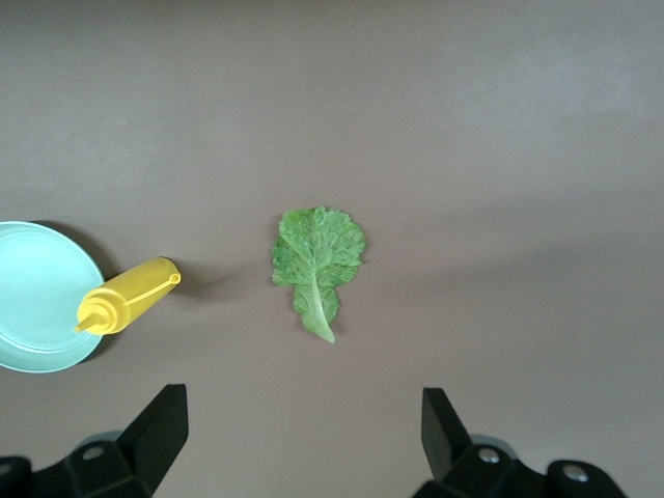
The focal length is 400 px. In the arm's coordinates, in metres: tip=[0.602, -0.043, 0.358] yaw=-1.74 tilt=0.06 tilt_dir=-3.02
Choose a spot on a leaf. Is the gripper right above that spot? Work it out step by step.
Leaf: pixel (319, 246)
Spot straight below the gripper: (318, 250)
Error right in the picture ≈ 0.001 m
Error up in the picture ≈ 0.004 m
Picture right, in the arm's axes = (cos(yaw), sin(yaw)) = (cos(-1.74), sin(-1.74)) = (-0.168, -0.986)
Picture up, in the arm's axes = (-sin(yaw), cos(yaw)) = (0.986, -0.168)
Move = error right × picture right + error up × picture up = 0.001 × (-0.168, -0.986) + 0.004 × (0.986, -0.168) = (0.004, -0.002) m
Target = tip + move = (0.602, -0.043) + (0.004, -0.002) = (0.606, -0.045) m
Length of the move = √(0.004² + (-0.002)²) = 0.004 m
Lined up (within 0.02 m)? 0.004 < 0.02, so yes
